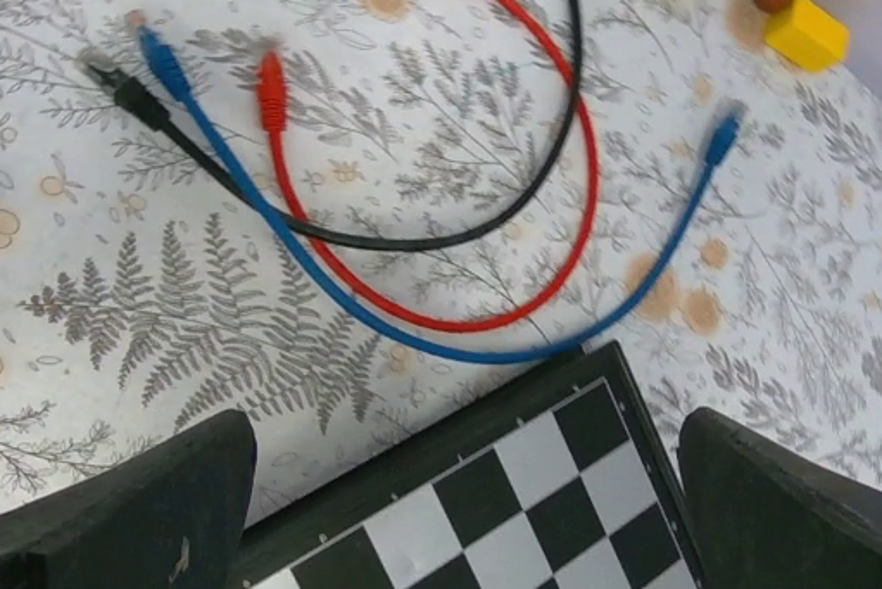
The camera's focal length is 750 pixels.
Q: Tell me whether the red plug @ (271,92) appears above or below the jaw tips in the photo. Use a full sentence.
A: The red plug @ (271,92) appears above the jaw tips in the photo.
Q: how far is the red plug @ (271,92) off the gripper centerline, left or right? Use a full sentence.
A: The lateral offset of the red plug @ (271,92) from the gripper fingertips is 9.2 cm left.
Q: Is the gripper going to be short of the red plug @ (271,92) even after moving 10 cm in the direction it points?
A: Yes.
